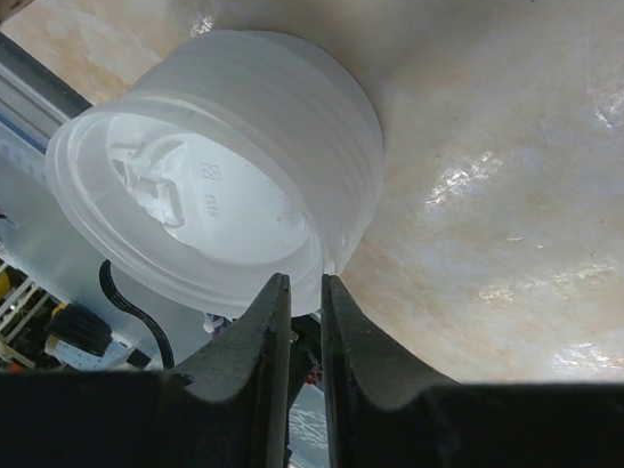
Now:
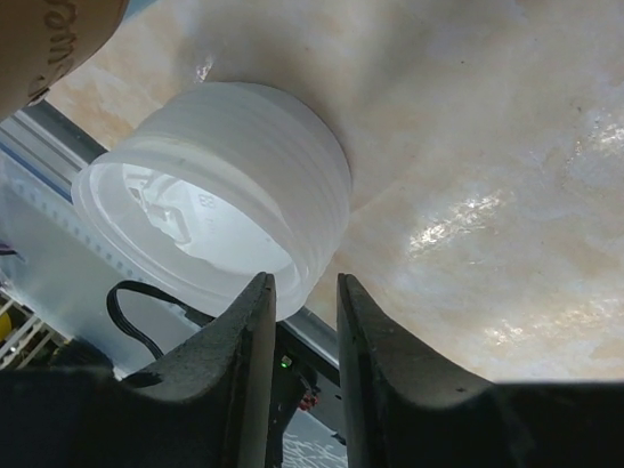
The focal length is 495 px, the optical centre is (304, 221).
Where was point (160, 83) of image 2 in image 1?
[154, 30]
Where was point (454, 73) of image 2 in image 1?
[521, 15]
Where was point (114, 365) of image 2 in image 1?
[112, 330]
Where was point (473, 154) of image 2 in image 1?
[532, 117]
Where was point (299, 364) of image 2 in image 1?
[306, 339]
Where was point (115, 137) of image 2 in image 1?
[105, 93]
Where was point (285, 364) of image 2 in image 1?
[293, 340]
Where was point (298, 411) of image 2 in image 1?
[304, 386]
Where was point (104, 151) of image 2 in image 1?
[89, 106]
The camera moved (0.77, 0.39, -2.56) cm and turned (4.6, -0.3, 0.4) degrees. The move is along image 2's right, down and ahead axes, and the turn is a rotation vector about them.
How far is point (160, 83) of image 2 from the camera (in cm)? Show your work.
In image 1: (154, 30)
Lens distortion: small
With the camera's turn undone = (154, 30) rotated by (-4.6, 0.3, -0.4) degrees = (160, 76)
Disparity in y = 76 − 83 = -7 px, too small to triangulate
Depth by eye ≈ 21.8 cm
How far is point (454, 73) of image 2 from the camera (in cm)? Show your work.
In image 1: (521, 15)
Lens distortion: small
With the camera's turn undone = (521, 15) rotated by (-4.6, 0.3, -0.4) degrees = (516, 58)
Disparity in x = 516 − 454 = 62 px
Pixels from centre = 516 − 304 = 212 px
Depth = (focal length × move right − pixels from centre × move ahead) / disparity = (495 × 0.77 − 212 × (-2.56)) / 62 = (381.15 − (-542.72)) / 62 = 923.87 / 62 = 14.9 cm
